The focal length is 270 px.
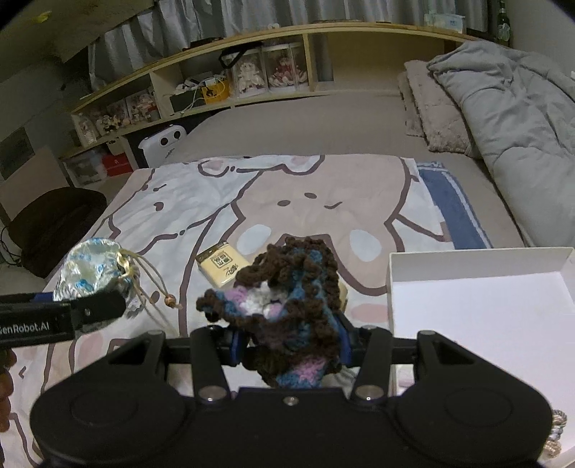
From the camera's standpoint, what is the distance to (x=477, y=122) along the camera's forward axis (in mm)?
453

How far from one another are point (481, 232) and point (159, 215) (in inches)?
23.11

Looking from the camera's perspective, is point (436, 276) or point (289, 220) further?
point (289, 220)

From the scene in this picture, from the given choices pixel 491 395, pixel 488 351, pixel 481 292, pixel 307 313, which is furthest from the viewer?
pixel 481 292

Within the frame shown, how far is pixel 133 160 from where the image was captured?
125.1 centimetres

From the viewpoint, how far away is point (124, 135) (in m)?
1.136

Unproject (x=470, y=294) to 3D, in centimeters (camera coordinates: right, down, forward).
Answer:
(21.9, 5.5, 27.7)

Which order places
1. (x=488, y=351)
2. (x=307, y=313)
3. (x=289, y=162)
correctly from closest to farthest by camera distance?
(x=307, y=313) < (x=488, y=351) < (x=289, y=162)

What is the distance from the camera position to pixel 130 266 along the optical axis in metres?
0.172

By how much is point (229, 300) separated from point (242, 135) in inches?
29.04

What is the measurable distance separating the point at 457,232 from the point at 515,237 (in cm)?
14.6

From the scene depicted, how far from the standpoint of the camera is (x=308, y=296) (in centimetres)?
10.8

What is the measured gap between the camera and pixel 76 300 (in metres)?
0.121

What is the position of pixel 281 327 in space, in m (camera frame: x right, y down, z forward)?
(-0.005, 0.032, 0.106)

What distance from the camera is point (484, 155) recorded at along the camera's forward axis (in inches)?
17.87

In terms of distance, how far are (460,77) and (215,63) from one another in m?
1.106

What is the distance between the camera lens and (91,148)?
1.222 meters

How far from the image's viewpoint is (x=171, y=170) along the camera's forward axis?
0.601m

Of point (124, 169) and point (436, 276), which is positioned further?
point (124, 169)

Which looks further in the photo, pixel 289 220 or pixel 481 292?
pixel 289 220

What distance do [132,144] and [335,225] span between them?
1.340 m

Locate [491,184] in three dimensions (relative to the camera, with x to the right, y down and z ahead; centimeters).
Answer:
(44.2, -14.4, 46.5)

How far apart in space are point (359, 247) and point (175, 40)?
4.761ft
